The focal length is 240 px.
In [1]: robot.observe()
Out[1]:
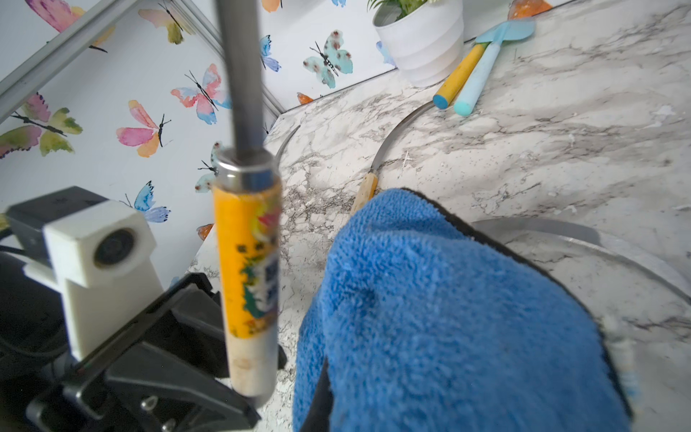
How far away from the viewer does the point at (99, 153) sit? 51.4cm
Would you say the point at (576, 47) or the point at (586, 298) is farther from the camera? The point at (576, 47)
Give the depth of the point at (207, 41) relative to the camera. 64.3cm
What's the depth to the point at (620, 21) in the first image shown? 27.3cm
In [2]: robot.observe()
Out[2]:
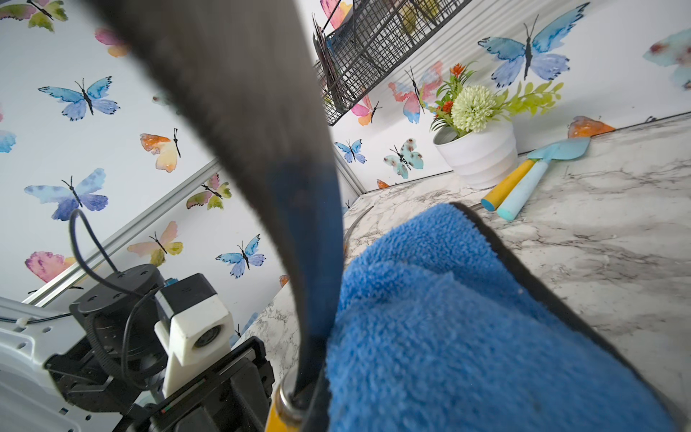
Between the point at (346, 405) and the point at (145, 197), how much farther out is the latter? 60.3cm
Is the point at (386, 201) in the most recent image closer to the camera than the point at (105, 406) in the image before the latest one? Nope
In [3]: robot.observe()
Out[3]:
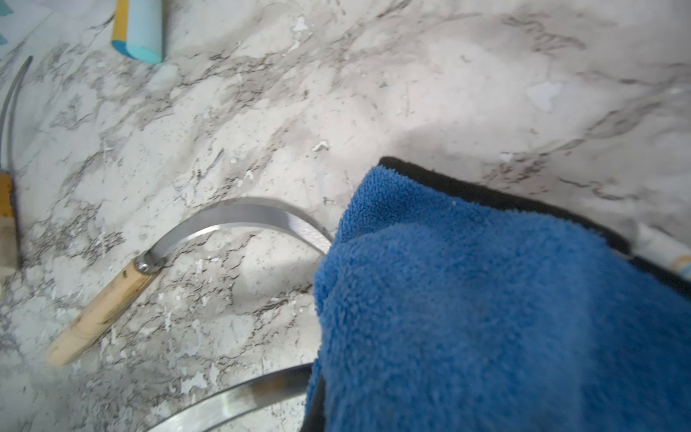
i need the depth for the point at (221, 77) 20.3cm
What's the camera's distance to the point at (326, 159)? 16.0cm
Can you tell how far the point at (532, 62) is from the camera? 12.4cm
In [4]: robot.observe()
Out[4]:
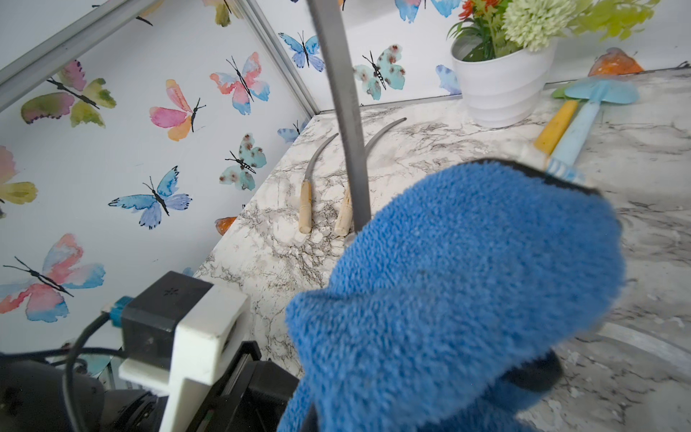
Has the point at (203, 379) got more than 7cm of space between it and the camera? Yep
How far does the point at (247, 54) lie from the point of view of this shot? 61.5cm
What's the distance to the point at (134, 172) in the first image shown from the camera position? 55.7cm
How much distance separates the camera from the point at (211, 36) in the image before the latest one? 21.2cm
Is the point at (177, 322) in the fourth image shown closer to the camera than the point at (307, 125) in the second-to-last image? Yep
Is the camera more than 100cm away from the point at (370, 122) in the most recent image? Nope
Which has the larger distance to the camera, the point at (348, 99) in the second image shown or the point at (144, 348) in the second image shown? The point at (348, 99) in the second image shown
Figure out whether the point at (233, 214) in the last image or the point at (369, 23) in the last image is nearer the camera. The point at (369, 23) in the last image
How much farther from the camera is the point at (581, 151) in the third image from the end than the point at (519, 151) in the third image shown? 22.4cm
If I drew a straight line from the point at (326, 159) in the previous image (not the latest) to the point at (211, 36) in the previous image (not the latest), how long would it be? 16.3cm
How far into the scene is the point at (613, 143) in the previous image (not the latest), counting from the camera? 11.0cm
